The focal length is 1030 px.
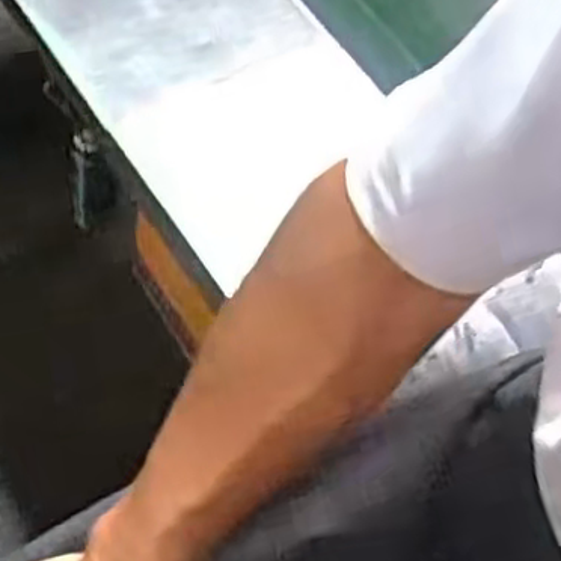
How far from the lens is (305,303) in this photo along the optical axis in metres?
0.449

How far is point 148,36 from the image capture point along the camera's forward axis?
2.898ft

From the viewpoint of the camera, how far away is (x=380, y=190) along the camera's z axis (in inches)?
16.16

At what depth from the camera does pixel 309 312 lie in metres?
0.450

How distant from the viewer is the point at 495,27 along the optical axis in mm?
373

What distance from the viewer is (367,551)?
1.840ft

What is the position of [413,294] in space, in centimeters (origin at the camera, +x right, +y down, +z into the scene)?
(5.6, 0.6, 44.6)

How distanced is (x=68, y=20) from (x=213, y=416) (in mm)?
498

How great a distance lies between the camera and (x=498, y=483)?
1.845 ft

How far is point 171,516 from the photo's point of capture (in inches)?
19.39

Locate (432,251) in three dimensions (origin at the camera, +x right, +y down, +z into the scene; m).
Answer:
(0.057, -0.012, 0.405)

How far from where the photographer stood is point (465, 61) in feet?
1.252

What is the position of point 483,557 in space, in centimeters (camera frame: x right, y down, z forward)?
(10.6, 14.7, 56.9)
